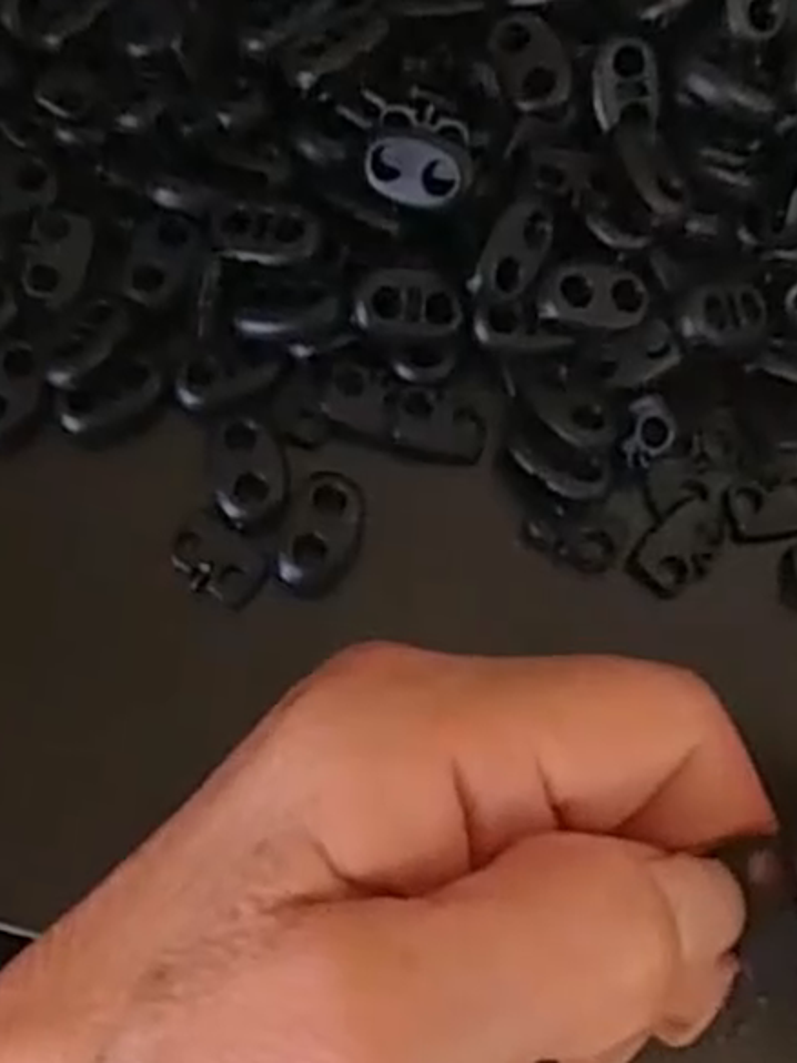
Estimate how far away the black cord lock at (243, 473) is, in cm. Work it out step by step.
Endpoints: (248, 417), (248, 530)
Actual span ≈ 2.1 cm
Span in pixels = 530 − 417 = 113 px
Focal length ≈ 1270 px
Distance = focal length × actual span / span in pixels = 1270 × 2.1 / 113 = 23.6 cm
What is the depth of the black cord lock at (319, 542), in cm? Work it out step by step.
Endpoints: (348, 477), (297, 595)
Actual span ≈ 2.4 cm
Span in pixels = √((348 − 297)² + (595 − 477)²) = 129 px
Distance = focal length × actual span / span in pixels = 1270 × 2.4 / 129 = 23.6 cm
